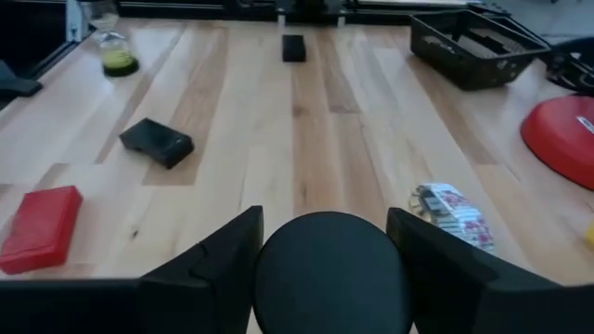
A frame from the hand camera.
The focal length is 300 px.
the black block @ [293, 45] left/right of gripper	Left.
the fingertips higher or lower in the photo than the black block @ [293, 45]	Lower.
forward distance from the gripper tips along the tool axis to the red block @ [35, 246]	7.3 centimetres.
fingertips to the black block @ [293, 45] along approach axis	38.8 centimetres.
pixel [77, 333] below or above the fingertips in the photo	Below.
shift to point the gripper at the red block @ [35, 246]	18.6 centimetres to the left and 6.2 centimetres down.
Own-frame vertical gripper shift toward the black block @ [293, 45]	Up.
